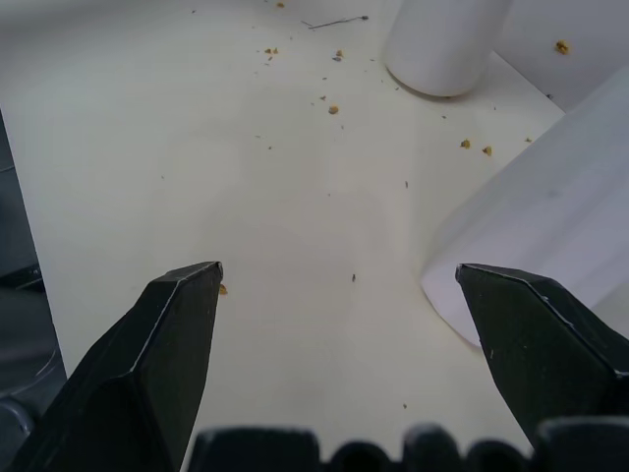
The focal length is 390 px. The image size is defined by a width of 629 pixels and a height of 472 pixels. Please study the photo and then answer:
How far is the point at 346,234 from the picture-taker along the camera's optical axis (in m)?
0.24

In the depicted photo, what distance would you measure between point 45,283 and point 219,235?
0.09 meters

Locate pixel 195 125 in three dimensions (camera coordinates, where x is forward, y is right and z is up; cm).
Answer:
(26.7, -8.0, 7.6)

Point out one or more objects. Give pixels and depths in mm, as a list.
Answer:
- tapering vase (550, 236): 147 mm

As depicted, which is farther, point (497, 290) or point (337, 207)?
point (337, 207)

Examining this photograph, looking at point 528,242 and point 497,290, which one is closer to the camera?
point 497,290

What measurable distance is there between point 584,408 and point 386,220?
19.2 centimetres

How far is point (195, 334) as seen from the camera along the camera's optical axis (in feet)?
0.27

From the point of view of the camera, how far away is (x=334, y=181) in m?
0.26

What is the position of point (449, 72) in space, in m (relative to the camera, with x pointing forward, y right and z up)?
(0.294, 0.106, 0.124)

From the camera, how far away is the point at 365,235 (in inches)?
9.54

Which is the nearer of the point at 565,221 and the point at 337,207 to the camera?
the point at 565,221

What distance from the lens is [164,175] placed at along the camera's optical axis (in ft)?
0.79

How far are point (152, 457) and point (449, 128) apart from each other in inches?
12.04

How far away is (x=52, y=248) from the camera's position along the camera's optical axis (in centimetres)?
20.7

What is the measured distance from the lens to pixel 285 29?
34.1 centimetres

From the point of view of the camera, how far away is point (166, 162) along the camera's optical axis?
0.25 meters

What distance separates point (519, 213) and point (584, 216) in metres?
0.02
